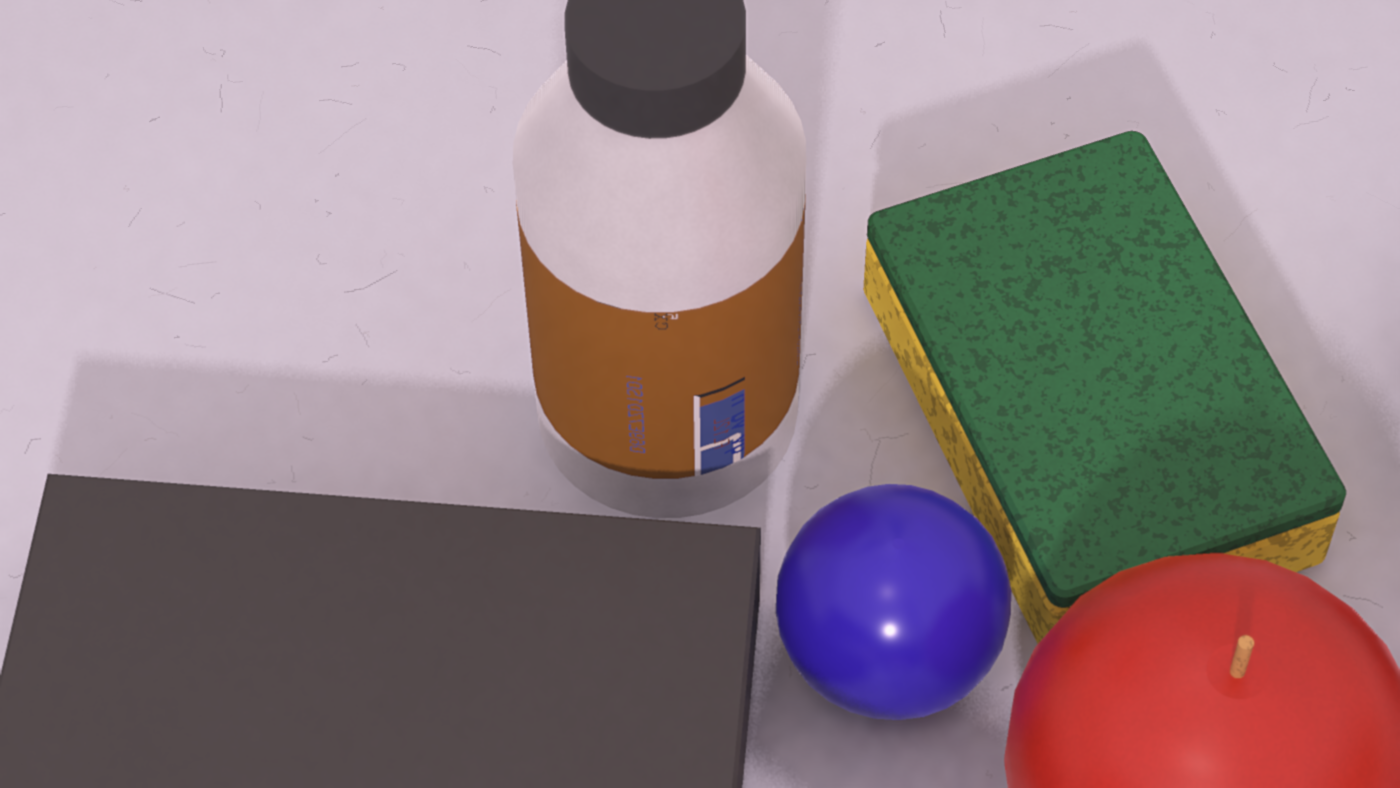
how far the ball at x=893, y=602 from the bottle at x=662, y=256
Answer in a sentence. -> The distance of the ball at x=893, y=602 from the bottle at x=662, y=256 is about 7.4 cm.
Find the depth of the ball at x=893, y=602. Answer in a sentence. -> In this image, the depth of the ball at x=893, y=602 is roughly 55.0 cm.
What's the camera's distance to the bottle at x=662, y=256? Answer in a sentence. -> The bottle at x=662, y=256 lies at roughly 53.3 cm from the camera.
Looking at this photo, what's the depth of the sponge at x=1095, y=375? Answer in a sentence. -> The distance from the camera to the sponge at x=1095, y=375 is 59.2 cm.
